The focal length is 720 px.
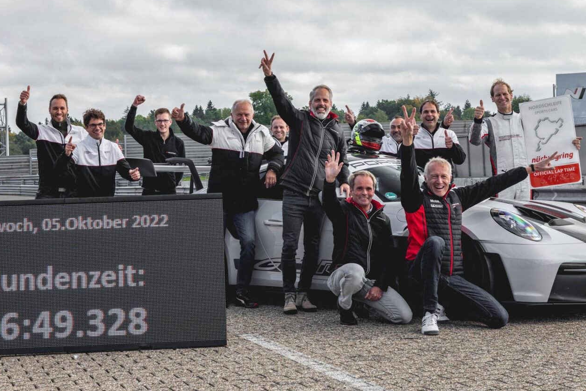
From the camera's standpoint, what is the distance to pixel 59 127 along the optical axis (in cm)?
673

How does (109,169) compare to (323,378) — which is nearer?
(323,378)

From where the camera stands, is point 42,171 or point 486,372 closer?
point 486,372

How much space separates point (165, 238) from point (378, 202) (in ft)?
6.53

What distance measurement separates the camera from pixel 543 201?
625cm

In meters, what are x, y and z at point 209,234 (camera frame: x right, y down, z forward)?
(-0.53, 0.25, 4.54)

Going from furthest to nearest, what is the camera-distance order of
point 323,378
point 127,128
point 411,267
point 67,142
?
point 127,128, point 67,142, point 411,267, point 323,378

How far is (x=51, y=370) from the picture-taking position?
4.24 meters

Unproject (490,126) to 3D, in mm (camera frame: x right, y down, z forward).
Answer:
(1967, -693, 7185)

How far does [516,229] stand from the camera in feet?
17.7

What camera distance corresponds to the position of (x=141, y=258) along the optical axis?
4.51m

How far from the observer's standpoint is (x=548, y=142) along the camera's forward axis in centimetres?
741

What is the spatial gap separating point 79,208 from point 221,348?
131 centimetres

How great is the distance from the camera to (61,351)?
14.4 feet

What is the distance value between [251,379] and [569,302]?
2647 millimetres

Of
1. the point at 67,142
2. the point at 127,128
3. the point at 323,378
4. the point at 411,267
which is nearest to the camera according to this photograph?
the point at 323,378

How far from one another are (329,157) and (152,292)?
82.1 inches

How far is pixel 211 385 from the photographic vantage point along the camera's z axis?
12.7 feet

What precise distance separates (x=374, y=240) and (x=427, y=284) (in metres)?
0.58

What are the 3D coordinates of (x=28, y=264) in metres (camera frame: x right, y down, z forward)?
(-1.65, 0.43, 4.45)

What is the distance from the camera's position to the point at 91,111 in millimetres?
6598

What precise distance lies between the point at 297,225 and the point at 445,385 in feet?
8.39

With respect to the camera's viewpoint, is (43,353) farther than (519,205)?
No
